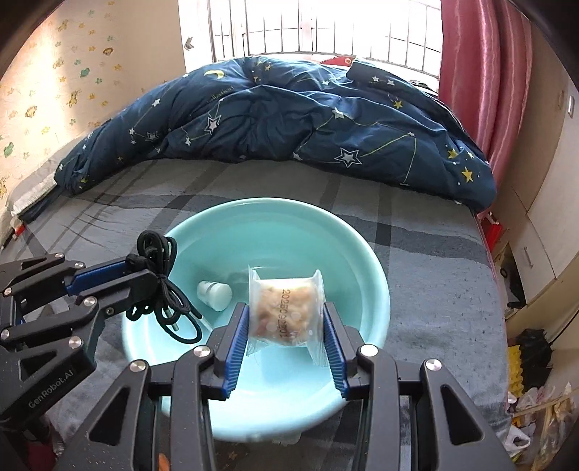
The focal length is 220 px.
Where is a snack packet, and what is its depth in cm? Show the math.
Location: (286, 316)
Edges: (249, 316), (323, 317)
Size in the image = sqrt((323 - 249)^2 + (317 - 316)^2) = 74 px
True size ≈ 3.8 cm
Depth = focal length * true size / size in the image = 220 * 3.8 / 74 = 11.3 cm
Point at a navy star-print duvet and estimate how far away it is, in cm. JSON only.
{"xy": [360, 121], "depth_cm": 40.0}
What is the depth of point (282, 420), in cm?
12.5
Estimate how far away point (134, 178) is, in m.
0.582
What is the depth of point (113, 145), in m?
0.517
